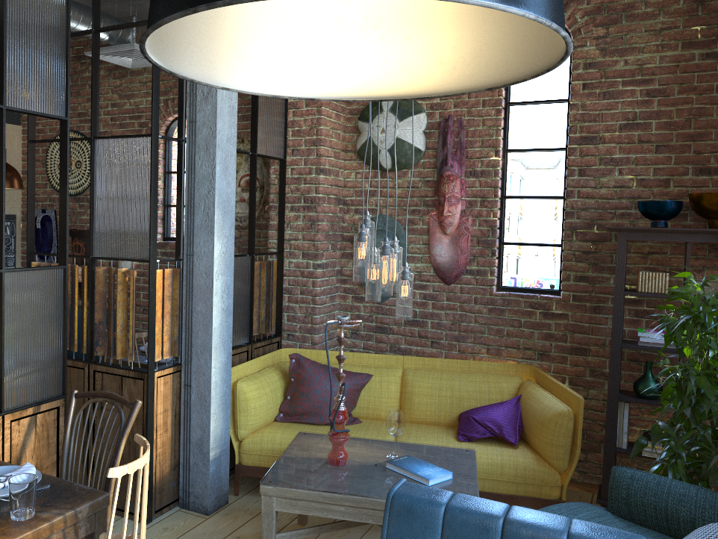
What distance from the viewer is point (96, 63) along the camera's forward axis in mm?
3499

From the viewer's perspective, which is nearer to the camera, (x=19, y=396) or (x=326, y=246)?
(x=19, y=396)

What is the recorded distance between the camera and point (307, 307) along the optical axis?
15.2 feet

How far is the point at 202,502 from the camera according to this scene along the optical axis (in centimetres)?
365

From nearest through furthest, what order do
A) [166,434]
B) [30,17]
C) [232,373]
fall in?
[30,17]
[166,434]
[232,373]

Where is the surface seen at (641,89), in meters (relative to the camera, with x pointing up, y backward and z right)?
(1.08, -4.07, 1.67)

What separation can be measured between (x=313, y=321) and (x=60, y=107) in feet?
7.70

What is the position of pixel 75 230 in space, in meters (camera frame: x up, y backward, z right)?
(0.36, -5.78, -2.59)

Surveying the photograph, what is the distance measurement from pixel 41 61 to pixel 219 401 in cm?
199

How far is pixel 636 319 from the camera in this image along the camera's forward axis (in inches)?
164

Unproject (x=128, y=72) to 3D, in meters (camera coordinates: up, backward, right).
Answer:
(1.74, -5.63, -2.05)

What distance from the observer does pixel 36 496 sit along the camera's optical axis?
210cm

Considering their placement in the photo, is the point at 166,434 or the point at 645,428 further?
the point at 645,428

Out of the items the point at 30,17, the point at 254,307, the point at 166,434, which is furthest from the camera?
the point at 254,307

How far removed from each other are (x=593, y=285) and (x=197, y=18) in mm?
3745

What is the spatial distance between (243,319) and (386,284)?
156 cm

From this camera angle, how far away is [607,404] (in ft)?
12.8

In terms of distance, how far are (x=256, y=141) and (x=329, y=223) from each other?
821 millimetres

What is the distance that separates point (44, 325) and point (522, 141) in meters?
3.18

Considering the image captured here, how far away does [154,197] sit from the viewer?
133 inches

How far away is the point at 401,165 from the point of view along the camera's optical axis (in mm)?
4602

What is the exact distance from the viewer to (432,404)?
4.27 metres

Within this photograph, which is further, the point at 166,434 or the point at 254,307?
the point at 254,307
